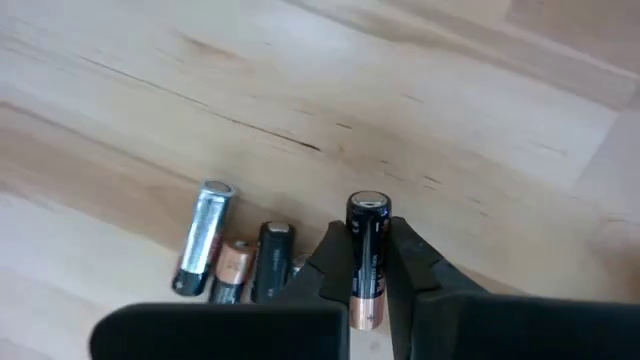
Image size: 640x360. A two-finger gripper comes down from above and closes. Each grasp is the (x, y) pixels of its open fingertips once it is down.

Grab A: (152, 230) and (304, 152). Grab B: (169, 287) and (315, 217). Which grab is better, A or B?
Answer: B

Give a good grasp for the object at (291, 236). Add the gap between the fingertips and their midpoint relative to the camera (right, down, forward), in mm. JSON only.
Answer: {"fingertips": [[169, 193], [291, 288]], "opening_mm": 64, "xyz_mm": [-38, 24, 136]}

